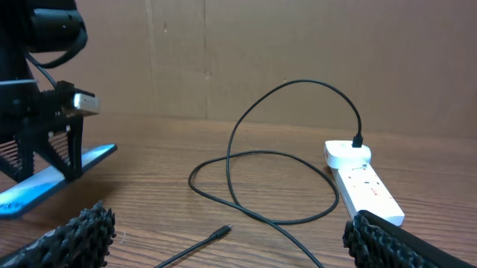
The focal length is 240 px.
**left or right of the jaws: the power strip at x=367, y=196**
right

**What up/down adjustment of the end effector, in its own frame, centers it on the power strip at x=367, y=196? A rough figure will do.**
down: 15 centimeters

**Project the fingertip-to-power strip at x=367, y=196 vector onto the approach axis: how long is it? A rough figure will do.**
about 20 centimeters

